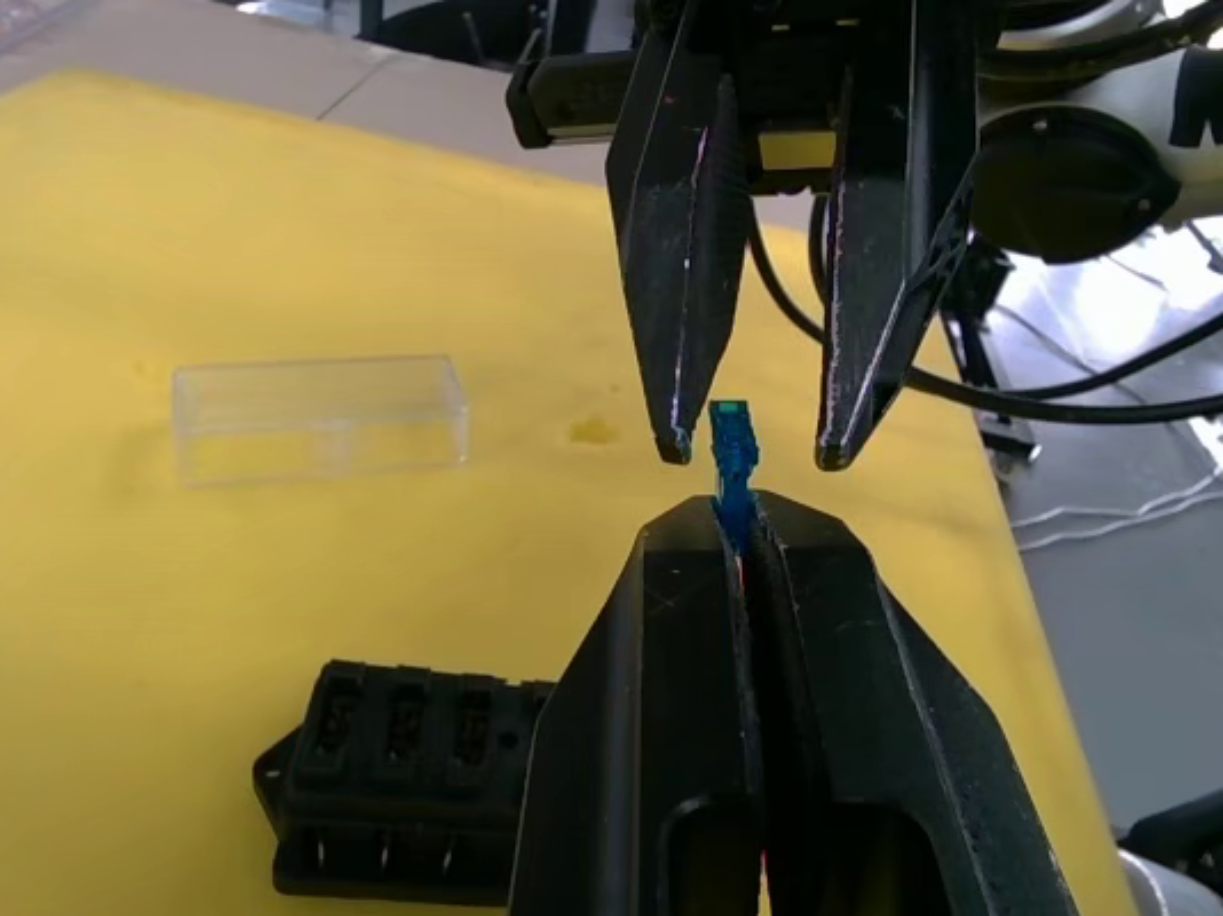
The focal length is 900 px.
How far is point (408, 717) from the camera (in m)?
0.20
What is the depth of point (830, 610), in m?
0.07
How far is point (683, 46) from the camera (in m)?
0.13
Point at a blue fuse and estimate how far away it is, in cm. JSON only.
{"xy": [731, 449], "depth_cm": 8.9}
